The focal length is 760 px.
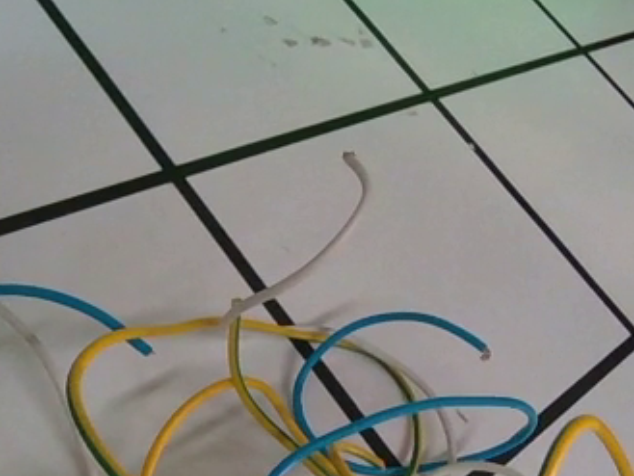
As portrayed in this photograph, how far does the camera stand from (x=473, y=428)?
177 millimetres

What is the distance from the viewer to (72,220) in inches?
6.64

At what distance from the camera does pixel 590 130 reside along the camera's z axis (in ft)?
0.920

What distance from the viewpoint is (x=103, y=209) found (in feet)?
0.570

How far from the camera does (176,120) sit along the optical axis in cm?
19.9

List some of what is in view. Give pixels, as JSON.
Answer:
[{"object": "cables", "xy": [397, 317]}]

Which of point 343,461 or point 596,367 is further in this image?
point 596,367

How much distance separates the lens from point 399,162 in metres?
0.225

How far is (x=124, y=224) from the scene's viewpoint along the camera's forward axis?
6.82 inches

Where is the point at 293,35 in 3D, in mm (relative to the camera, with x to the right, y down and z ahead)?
(-7, -61, 241)

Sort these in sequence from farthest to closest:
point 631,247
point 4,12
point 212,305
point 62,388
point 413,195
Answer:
point 631,247 > point 413,195 > point 4,12 > point 212,305 > point 62,388

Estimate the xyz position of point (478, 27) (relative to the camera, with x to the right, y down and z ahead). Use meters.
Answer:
(0.060, -0.077, 0.289)

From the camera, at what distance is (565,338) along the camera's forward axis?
0.208 m

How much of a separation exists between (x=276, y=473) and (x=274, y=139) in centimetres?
9.9

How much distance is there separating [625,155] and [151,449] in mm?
212

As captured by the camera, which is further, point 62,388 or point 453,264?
point 453,264

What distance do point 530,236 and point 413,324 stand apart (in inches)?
2.41

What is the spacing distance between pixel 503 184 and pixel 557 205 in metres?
0.021
